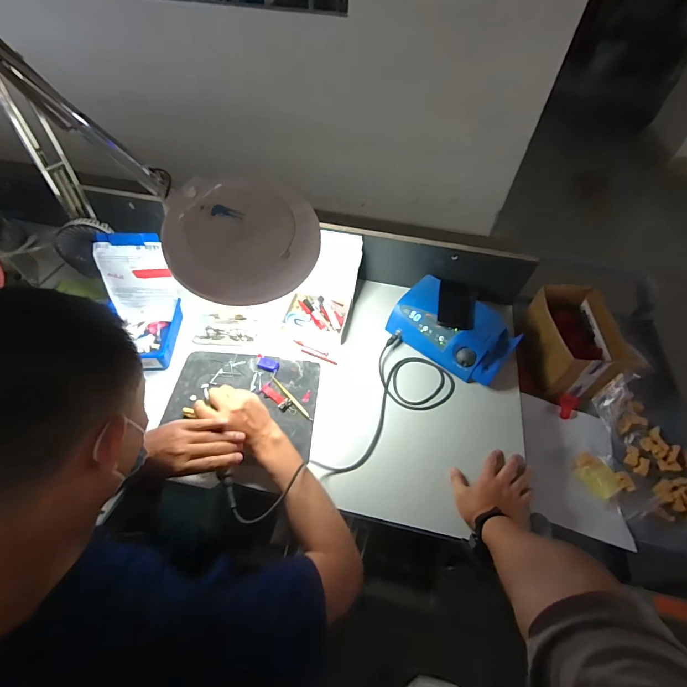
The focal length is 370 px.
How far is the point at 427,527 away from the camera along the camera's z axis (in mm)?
629

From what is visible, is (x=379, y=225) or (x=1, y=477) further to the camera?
(x=379, y=225)

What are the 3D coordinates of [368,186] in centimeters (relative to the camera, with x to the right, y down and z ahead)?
(16.2, -101.5, 236.6)

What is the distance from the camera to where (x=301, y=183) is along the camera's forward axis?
7.686 feet

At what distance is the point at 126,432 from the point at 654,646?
45.1 centimetres

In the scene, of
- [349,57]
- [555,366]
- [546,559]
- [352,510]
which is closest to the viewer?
[546,559]

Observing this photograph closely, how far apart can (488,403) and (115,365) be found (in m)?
0.682

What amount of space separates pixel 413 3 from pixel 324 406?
1.980 metres

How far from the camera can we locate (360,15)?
1.778 m

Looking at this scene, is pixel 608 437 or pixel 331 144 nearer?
pixel 608 437

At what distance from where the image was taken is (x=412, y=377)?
0.814 metres

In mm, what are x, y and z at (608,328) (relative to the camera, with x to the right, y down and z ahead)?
(652, -36, 902)

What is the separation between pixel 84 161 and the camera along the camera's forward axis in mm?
831

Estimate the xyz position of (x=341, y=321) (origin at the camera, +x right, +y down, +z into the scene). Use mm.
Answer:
(-5, -52, 881)

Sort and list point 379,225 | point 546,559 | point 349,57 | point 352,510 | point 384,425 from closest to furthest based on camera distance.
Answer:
point 546,559, point 352,510, point 384,425, point 349,57, point 379,225

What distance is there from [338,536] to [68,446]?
0.374m

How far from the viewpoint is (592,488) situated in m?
0.776

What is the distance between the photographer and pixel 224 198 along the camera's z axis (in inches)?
21.21

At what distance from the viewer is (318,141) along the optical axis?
2175mm

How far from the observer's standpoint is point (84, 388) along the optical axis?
1.102 ft

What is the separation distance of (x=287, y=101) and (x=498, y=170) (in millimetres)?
1298
